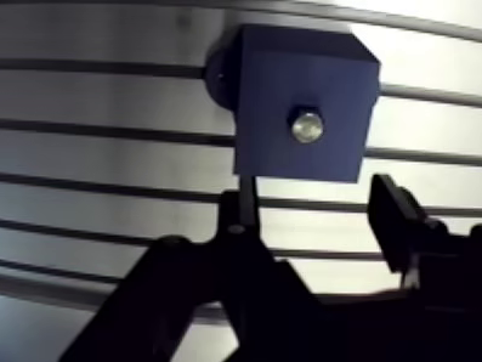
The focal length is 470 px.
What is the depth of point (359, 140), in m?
0.26
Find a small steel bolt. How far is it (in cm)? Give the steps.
Location: (307, 124)
Edges: (291, 126), (323, 126)
Span in pixels = 323 - 291 = 32 px
Real span ≈ 1.7 cm
Distance = focal length × real span / span in pixels = 470 × 1.7 / 32 = 25.0 cm
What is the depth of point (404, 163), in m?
0.34
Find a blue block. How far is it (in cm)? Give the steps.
Location: (311, 68)
Edges: (238, 99), (372, 108)
Span in pixels = √((372 - 238)² + (108 - 99)²) = 134 px
Real span ≈ 7.4 cm
Distance = focal length × real span / span in pixels = 470 × 7.4 / 134 = 26.0 cm
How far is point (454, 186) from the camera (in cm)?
35.0
